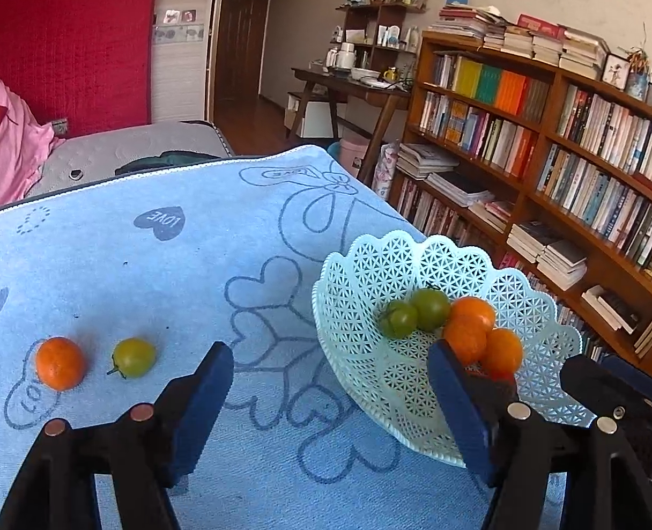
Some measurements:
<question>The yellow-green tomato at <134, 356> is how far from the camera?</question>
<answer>approximately 0.188 meters</answer>
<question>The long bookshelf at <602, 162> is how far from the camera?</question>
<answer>approximately 0.808 meters</answer>
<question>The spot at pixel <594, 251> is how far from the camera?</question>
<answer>approximately 1.028 meters</answer>
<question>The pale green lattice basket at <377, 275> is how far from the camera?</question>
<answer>approximately 0.269 meters</answer>
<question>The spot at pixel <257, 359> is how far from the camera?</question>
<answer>approximately 0.226 meters</answer>
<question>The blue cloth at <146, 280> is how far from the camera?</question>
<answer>approximately 0.268 meters</answer>
